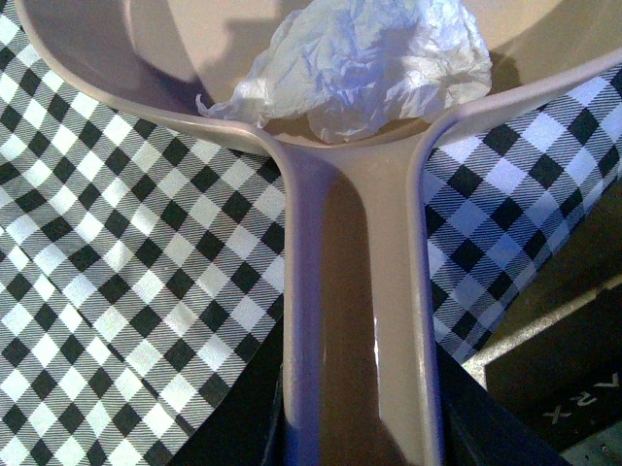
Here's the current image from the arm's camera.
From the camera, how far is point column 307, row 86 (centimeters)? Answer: It's 13.5 centimeters away.
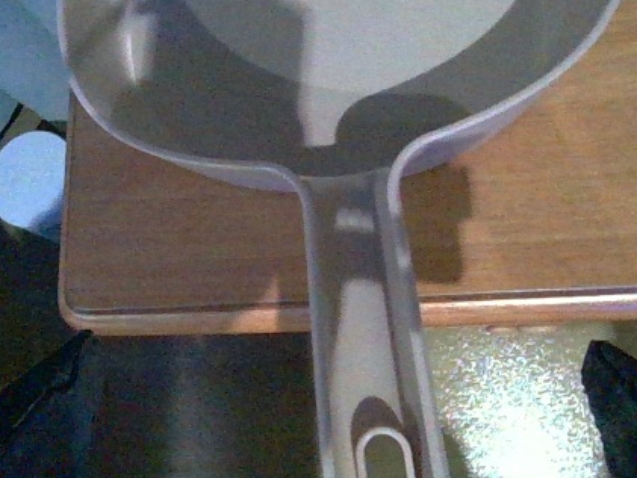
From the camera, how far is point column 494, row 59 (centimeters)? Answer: It's 25.8 centimeters away.
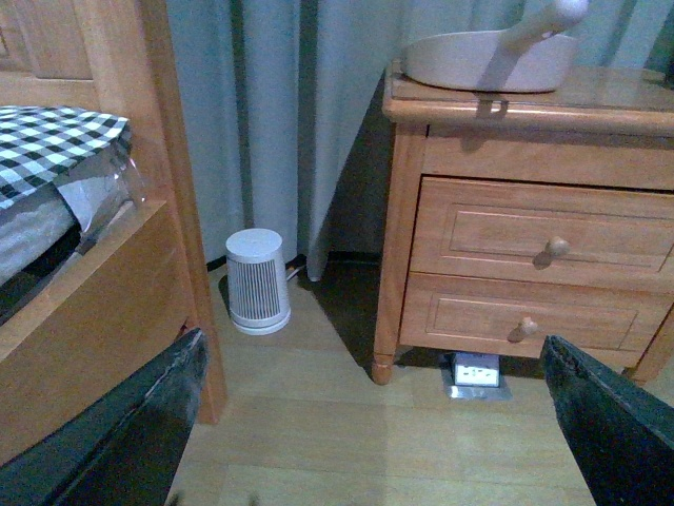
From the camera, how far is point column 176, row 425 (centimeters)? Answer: It's 8.3 centimeters away.
